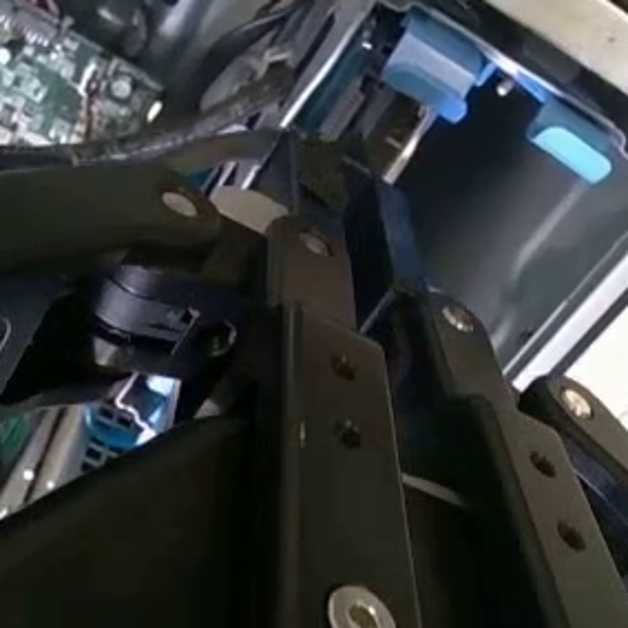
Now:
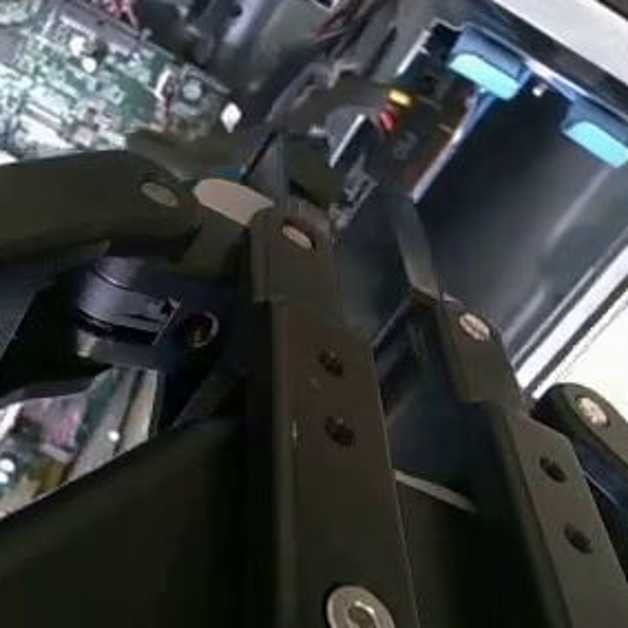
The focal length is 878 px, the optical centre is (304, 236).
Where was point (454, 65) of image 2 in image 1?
[401, 55]
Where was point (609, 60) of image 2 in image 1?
[586, 52]
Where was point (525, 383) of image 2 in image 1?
hidden
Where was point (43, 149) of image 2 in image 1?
out of view
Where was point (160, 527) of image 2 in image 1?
on the gripper
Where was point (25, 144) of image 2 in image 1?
out of view
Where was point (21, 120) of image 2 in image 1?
out of view
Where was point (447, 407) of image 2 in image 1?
on the gripper
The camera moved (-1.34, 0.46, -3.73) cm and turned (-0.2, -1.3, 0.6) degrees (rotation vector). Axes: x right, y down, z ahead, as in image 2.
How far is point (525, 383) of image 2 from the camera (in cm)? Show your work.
Same point in image 1: hidden, so can't triangulate
Depth by eye: about 22.7 cm
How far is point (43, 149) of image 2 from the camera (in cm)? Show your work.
Same point in image 1: out of view, so can't triangulate
Depth by eye: about 35.7 cm
